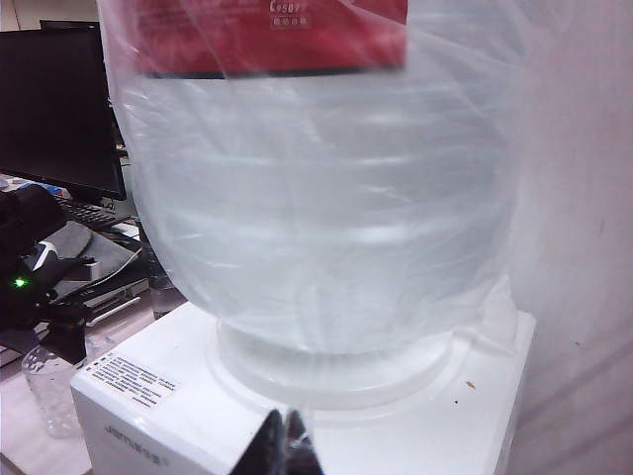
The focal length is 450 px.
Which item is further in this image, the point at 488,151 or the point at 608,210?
the point at 608,210

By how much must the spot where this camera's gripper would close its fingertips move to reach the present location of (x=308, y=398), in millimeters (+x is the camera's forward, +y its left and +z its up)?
(205, 1, -71)

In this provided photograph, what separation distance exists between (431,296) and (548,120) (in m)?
0.221

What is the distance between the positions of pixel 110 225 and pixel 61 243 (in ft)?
0.464

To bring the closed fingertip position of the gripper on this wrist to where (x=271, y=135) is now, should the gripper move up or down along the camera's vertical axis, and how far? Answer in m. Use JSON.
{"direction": "up", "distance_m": 0.083}

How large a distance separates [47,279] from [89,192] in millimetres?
530

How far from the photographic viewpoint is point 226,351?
1.125ft

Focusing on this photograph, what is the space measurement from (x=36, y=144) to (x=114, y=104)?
974mm

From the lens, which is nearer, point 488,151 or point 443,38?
point 443,38

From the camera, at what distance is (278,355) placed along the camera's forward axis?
0.324 meters

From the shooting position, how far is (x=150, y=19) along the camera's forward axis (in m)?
0.202

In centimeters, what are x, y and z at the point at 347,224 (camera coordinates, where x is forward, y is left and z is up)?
(22.0, -1.2, 0.6)

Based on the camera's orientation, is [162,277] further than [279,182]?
Yes

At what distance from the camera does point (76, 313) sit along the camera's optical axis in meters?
0.517

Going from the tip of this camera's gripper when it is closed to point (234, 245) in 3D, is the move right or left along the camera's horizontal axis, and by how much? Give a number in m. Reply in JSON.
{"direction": "left", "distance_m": 0.037}

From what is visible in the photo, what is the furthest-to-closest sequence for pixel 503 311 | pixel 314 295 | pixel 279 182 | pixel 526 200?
pixel 526 200 > pixel 503 311 > pixel 314 295 > pixel 279 182

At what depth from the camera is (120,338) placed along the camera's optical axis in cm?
73.5

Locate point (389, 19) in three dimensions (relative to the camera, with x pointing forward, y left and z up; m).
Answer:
(0.184, -0.027, 0.088)

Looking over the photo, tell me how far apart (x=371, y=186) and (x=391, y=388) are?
0.158 meters

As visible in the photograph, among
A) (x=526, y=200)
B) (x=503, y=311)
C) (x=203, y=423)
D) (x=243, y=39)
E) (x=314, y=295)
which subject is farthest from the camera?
(x=526, y=200)

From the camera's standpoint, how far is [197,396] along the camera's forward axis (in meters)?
0.317

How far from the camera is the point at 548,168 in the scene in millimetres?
392

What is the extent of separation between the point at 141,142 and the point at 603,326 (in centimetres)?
41.7

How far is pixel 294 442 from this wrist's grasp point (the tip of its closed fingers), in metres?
0.011

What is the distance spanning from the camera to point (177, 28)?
198 millimetres

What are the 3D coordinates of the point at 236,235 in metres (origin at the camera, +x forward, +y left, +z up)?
(0.231, 0.044, 0.001)

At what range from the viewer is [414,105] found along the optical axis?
0.655 feet
